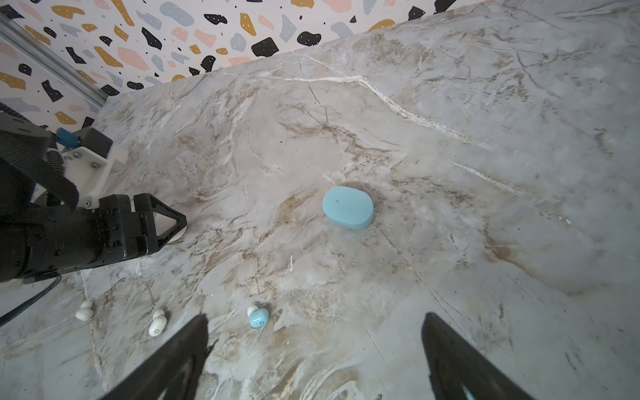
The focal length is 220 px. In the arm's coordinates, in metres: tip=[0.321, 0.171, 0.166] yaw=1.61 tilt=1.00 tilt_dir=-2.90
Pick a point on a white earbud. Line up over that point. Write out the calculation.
White earbud: pixel (158, 324)
Where the gripper would land: (362, 330)
Error right in the image ≈ -0.248 m
Error up in the image ≈ 0.005 m
Image right, in the arm's axes = (cos(yaw), sin(yaw)) = (cos(1.61), sin(1.61)) = (-0.039, 0.999)
Image up, in the arm's axes = (-sin(yaw), cos(yaw)) = (-0.999, -0.039)
Move = error right × image right + error up × image up = -0.248 × (-0.039, 0.999) + 0.005 × (-0.999, -0.039) = (0.005, -0.248) m
New position = tip + move = (0.321, 0.171) + (0.005, -0.248) = (0.326, -0.077) m
Length of the move = √(0.005² + (-0.248)²) = 0.248 m
Lined up before the move (within 0.02 m)? 0.248 ≥ 0.02, so no
